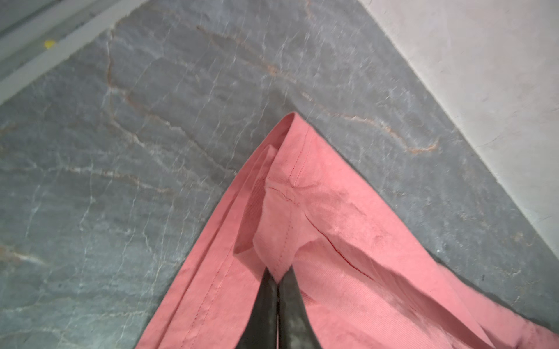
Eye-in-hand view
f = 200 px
How distant is point (85,134) from point (200,46)? Give it in centimeters.
The actual distance between point (200,46) and point (85,134) is close to 10.2 centimeters.
How distant is point (288,41) from point (322,330)? Give it in centimeters.
The actual distance between point (322,330) and point (288,41) is close to 25.4 centimeters.
How distant is point (49,100) from point (203,23)? Give it in centimeters.
The actual distance between point (203,23) and point (49,100) is close to 11.8 centimeters.
Is point (480,107) in front of point (322,330), as seen from the camera? Reply YES or NO.
NO
Tell me which of point (203,23) and point (49,100) is more distant from the lens.
For point (203,23) versus point (49,100), the deeper object is point (203,23).
